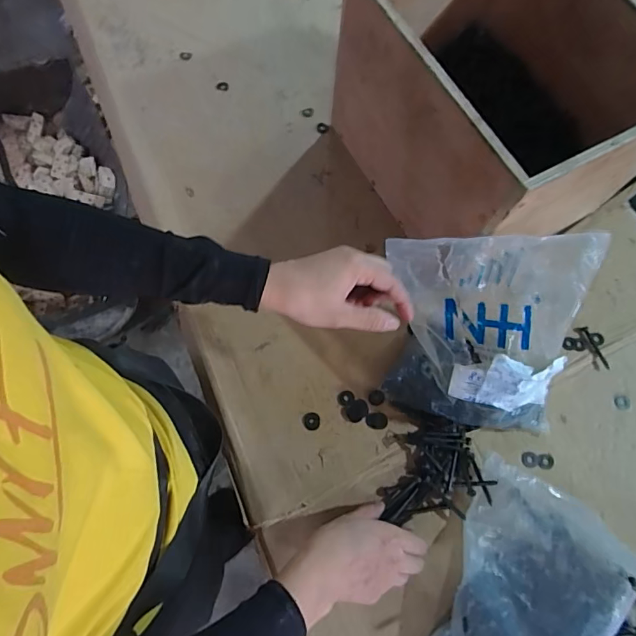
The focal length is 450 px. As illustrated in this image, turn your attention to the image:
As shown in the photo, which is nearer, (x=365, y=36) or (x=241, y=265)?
(x=241, y=265)

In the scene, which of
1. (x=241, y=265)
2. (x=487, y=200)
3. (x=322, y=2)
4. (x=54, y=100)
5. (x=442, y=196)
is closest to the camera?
(x=241, y=265)

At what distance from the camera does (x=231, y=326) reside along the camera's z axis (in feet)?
1.915

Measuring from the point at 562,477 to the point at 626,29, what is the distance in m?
0.523

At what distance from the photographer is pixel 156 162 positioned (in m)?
0.647

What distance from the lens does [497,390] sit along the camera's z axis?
48.0 cm

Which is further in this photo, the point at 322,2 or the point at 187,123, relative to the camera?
the point at 322,2

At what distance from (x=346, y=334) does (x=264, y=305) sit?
21.8cm

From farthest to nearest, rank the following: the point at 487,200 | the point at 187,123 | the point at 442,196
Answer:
the point at 187,123 > the point at 442,196 > the point at 487,200

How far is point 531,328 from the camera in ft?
1.544

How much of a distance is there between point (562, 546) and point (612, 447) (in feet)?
0.542

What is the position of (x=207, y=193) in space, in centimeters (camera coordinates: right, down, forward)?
(-15.9, -18.0, 64.7)

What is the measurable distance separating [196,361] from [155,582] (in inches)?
10.61

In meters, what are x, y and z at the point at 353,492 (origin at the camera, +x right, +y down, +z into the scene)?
(0.041, 0.203, 0.524)

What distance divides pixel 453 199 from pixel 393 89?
0.145m

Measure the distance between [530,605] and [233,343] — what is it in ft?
1.412

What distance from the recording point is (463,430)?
21.78 inches

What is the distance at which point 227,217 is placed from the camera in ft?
2.122

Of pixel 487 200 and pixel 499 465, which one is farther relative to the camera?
pixel 499 465

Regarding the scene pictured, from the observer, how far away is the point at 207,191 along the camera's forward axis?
25.50 inches

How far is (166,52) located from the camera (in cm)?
73.4

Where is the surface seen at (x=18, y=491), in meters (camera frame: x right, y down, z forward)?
(-0.128, 0.074, 0.192)

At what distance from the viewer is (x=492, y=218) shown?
450 mm
